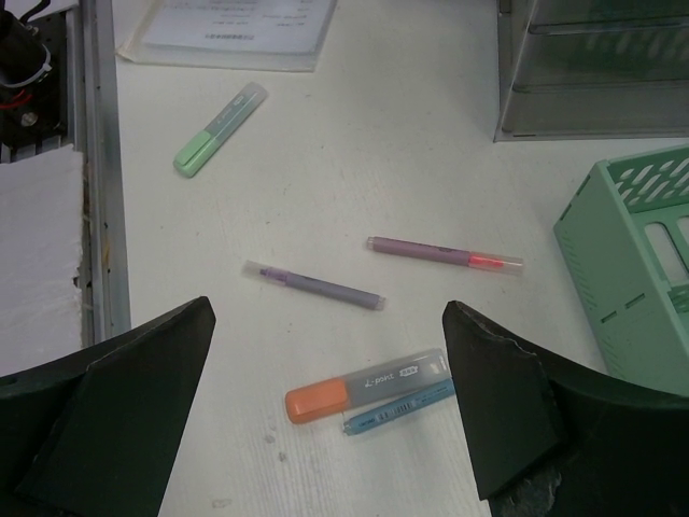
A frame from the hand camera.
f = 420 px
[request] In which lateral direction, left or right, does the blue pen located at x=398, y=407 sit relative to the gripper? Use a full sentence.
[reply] Measured against the claw, the blue pen located at x=398, y=407 lies right.
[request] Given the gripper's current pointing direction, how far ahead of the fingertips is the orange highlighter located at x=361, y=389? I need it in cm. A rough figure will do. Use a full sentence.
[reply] Projected onto the approach axis, the distance from the fingertips to the orange highlighter located at x=361, y=389 comes to 4 cm.
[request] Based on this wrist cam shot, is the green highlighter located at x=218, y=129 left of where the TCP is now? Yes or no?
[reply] Yes
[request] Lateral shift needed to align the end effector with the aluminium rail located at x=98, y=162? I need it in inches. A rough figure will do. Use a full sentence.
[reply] The lateral shift required before the jaws line up with the aluminium rail located at x=98, y=162 is 10 in to the left.
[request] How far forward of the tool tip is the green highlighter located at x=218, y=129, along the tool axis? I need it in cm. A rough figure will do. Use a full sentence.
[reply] The along-axis distance from the fingertips to the green highlighter located at x=218, y=129 works out to 28 cm.
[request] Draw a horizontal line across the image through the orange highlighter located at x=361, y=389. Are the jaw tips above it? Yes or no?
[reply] Yes.
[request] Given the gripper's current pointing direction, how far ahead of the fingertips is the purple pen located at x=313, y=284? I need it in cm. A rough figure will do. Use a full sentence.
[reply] Along the gripper's pointing direction, the purple pen located at x=313, y=284 lies ahead of the fingertips by 12 cm.
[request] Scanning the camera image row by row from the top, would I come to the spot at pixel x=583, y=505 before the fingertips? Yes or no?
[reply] No.
